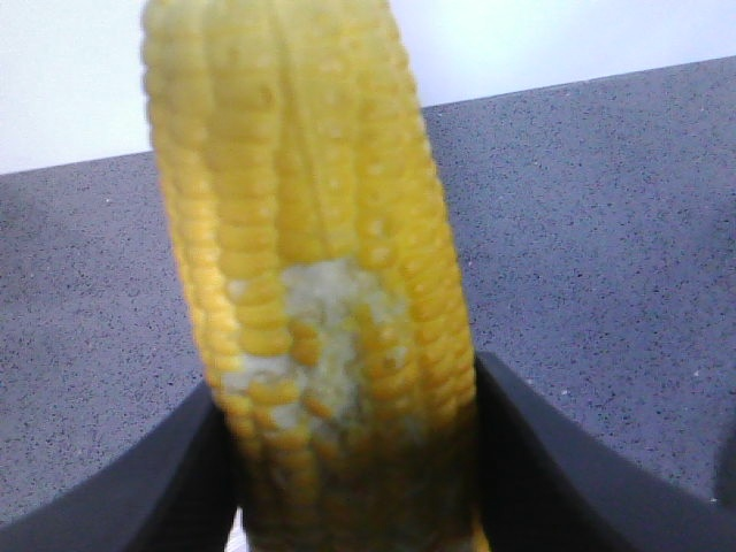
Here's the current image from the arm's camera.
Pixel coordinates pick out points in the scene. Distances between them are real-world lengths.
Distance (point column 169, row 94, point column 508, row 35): 0.425m
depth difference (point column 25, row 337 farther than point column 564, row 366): 0.078m
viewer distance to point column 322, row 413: 0.090m
